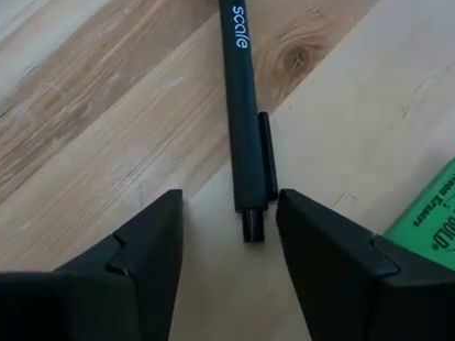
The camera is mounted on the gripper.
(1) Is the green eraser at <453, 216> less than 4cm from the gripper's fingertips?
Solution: no
